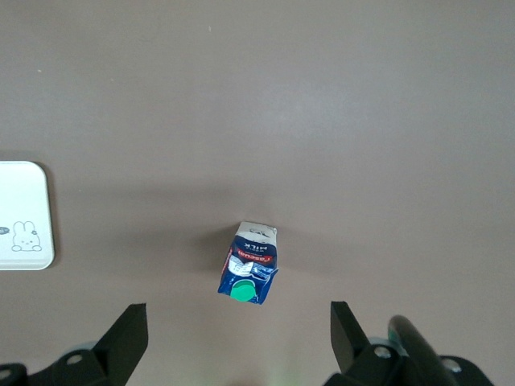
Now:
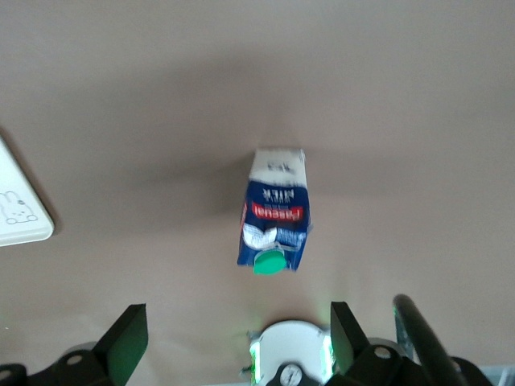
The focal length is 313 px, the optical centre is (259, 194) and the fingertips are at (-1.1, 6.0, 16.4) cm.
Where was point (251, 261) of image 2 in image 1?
[228, 290]
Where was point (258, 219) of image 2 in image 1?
[240, 257]
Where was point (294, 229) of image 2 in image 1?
[265, 266]
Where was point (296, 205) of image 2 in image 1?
[267, 255]
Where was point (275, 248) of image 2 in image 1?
[249, 278]
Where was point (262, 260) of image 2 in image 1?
[238, 286]
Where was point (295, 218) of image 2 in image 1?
[266, 261]
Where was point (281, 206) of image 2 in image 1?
[256, 253]
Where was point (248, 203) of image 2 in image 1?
[233, 247]
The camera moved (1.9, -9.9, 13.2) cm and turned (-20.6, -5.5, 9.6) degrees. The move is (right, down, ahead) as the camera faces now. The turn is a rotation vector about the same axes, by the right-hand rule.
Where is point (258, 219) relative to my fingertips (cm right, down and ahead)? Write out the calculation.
Same point in image 1: (240, 257)
Lens distortion: small
Corrected for the turn = (240, 257) rotated by (20.6, 5.5, -9.6) degrees = (272, 143)
Disparity in y = 143 − 219 = -76 px
Pixels from centre = 143 − 194 = -51 px
Depth = (focal length × move down − pixels from centre × move ahead) ÷ disparity = (313 × (-9.9) − (-51) × 13.2) ÷ (-76) = (-3098.7 − (-673.2)) ÷ (-76) = -2425.5 ÷ (-76) = 31.9 cm
Right of the camera = (x − centre x) × depth ÷ focal length = (258 − 259) × 31.9 ÷ 313 = -0.1 cm
Down from the camera = (y − centre y) × depth ÷ focal length = (219 − 194) × 31.9 ÷ 313 = 2.5 cm
Offset = (right, down, depth) − fingertips = (-0.1, 2.5, 31.9) − (-1.1, 6.0, 16.4) = (1.0, -3.5, 15.5) cm
Is that point where the fingertips would close? no
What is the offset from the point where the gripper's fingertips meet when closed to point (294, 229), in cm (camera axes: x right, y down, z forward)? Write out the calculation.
Same point in image 1: (265, 266)
Lens distortion: small
Corrected for the turn = (265, 266) rotated by (20.6, 5.5, -9.6) degrees = (297, 148)
Disparity in y = 148 − 229 = -81 px
Pixels from centre = 148 − 194 = -46 px
Depth = (focal length × move down − pixels from centre × move ahead) ÷ disparity = (313 × (-9.9) − (-46) × 13.2) ÷ (-81) = (-3098.7 − (-607.2)) ÷ (-81) = -2491.5 ÷ (-81) = 30.8 cm
Right of the camera = (x − centre x) × depth ÷ focal length = (294 − 259) × 30.8 ÷ 313 = 3.4 cm
Down from the camera = (y − centre y) × depth ÷ focal length = (229 − 194) × 30.8 ÷ 313 = 3.4 cm
Offset = (right, down, depth) − fingertips = (3.4, 3.4, 30.8) − (-1.1, 6.0, 16.4) = (4.5, -2.6, 14.4) cm
Is that point where the fingertips would close? no
